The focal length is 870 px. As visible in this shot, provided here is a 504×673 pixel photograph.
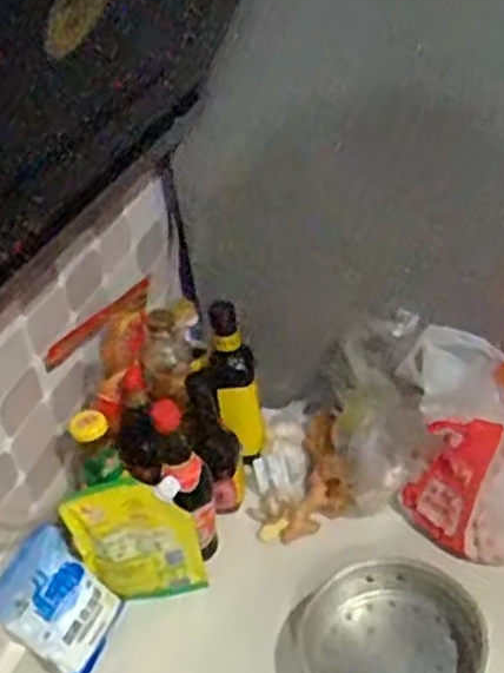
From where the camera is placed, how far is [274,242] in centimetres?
110.8

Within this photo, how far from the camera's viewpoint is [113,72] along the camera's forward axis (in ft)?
2.956

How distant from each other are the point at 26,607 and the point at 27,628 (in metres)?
0.022

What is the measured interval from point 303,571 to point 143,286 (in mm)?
391

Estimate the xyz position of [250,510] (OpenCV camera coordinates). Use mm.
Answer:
(-2, 218, 1096)

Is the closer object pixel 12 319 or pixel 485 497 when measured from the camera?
pixel 12 319

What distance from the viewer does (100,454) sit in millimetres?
943

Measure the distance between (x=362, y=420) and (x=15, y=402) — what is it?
17.37 inches

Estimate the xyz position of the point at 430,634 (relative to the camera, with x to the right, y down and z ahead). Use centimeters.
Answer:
(19.5, 32.5, 95.6)

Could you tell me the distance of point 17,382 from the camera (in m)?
0.871

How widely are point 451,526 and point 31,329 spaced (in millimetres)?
528

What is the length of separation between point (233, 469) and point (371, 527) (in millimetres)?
184

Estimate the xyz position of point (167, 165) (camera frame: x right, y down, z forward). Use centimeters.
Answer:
(-10.0, -20.4, 103.0)

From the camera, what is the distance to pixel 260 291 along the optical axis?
1198 mm

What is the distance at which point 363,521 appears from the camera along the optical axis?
3.482 feet

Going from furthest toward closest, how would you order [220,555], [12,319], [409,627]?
[220,555] → [409,627] → [12,319]

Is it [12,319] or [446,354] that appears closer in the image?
[12,319]

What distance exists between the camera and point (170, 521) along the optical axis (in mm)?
955

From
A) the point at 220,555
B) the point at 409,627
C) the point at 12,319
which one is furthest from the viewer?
the point at 220,555

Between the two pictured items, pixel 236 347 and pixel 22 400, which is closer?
pixel 22 400

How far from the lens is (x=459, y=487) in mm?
988

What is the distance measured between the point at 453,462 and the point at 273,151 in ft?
1.337

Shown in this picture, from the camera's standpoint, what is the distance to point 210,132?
966 mm
